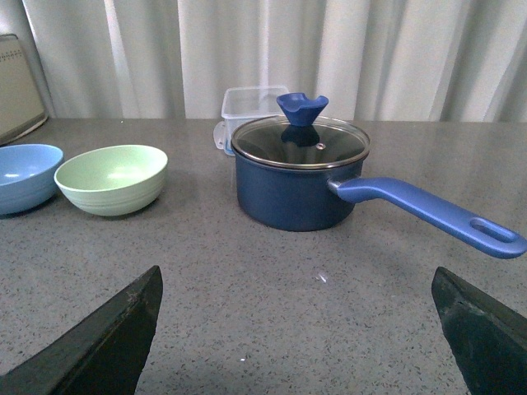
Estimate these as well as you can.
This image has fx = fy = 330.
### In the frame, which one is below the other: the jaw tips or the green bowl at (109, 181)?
In the frame, the jaw tips are below the green bowl at (109, 181).

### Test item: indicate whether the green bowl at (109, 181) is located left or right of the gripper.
Left, I think.

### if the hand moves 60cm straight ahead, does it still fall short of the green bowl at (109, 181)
nope

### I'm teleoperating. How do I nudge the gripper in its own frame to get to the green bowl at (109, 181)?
Move the gripper 23.2cm left, 14.1cm down and 34.5cm forward.

